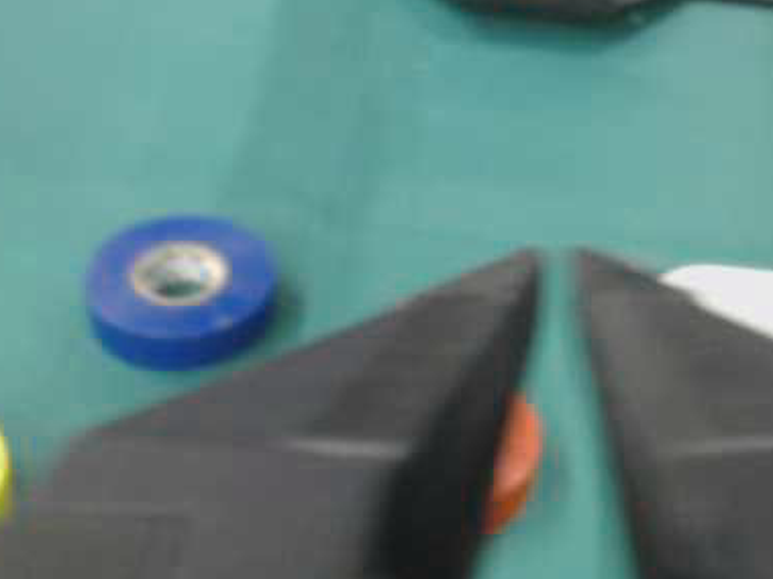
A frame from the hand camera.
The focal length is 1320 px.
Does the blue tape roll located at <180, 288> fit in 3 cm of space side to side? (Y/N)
N
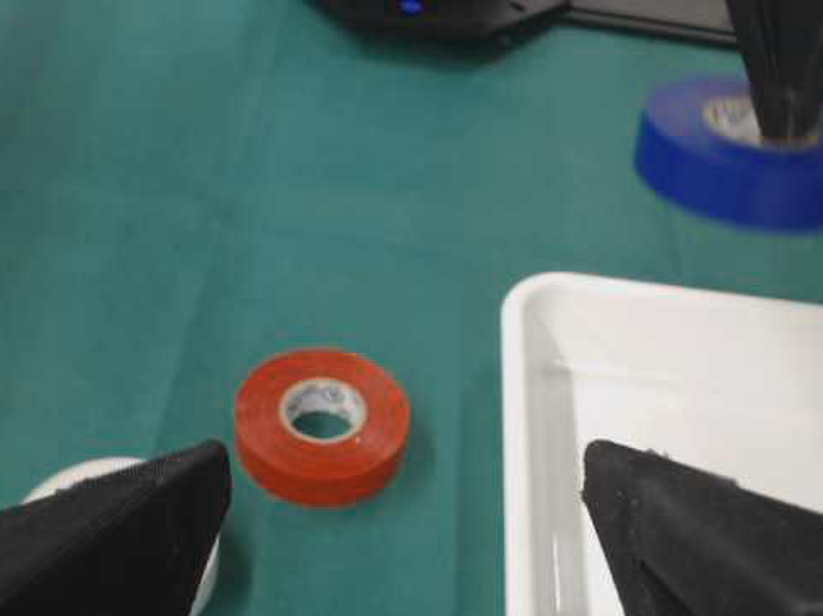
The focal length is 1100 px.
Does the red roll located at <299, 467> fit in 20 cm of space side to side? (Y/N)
Y
